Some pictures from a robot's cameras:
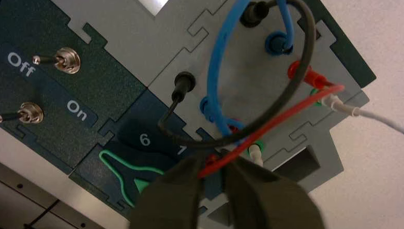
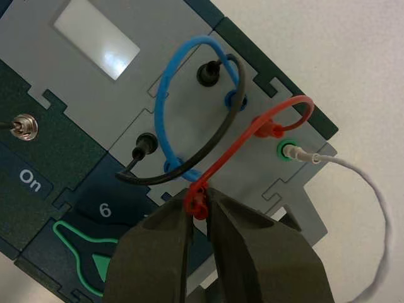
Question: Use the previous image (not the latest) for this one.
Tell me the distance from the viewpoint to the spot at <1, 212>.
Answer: Roughly 17.2 in

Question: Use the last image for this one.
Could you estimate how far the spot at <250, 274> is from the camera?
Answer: Roughly 2.9 in

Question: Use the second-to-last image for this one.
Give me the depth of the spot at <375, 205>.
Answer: Roughly 11.3 in

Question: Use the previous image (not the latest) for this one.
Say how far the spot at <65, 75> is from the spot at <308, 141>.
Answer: Roughly 7.0 in

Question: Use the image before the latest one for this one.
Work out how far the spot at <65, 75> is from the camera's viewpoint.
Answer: Roughly 5.9 in

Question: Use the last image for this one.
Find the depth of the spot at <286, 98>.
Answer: Roughly 6.7 in

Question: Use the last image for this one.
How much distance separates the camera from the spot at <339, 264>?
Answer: Roughly 11.7 in

